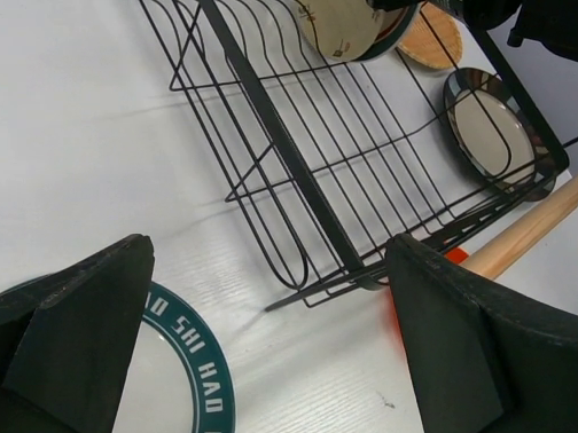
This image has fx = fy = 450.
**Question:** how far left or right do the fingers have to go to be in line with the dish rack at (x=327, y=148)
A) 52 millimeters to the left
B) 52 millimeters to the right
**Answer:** B

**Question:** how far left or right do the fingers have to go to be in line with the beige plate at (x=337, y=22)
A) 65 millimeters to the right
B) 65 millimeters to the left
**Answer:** A

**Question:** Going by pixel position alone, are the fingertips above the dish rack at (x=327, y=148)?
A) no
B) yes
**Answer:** A

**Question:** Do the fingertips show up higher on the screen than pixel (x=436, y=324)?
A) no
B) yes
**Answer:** B

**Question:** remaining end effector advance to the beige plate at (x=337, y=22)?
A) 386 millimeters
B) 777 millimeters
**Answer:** A

